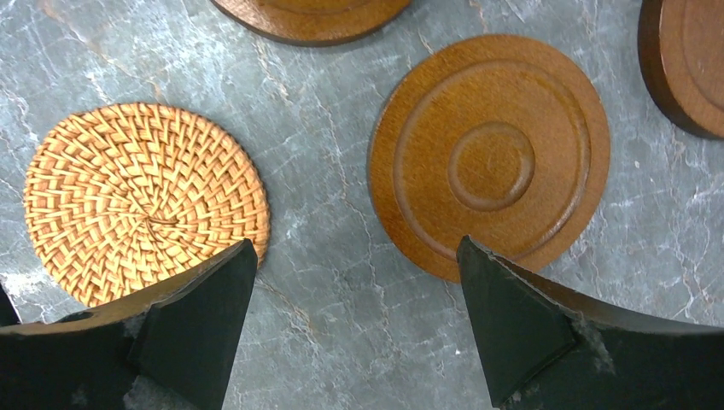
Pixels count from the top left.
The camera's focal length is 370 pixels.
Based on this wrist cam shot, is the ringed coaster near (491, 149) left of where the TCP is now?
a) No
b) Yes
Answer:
a
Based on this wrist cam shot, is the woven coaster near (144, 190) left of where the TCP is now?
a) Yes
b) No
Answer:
a
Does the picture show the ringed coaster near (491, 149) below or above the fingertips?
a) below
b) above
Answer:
b
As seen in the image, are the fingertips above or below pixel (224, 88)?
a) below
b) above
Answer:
a
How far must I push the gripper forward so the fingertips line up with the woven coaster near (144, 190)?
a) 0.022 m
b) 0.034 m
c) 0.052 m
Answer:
a
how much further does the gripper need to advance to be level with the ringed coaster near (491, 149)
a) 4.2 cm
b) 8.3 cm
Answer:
a
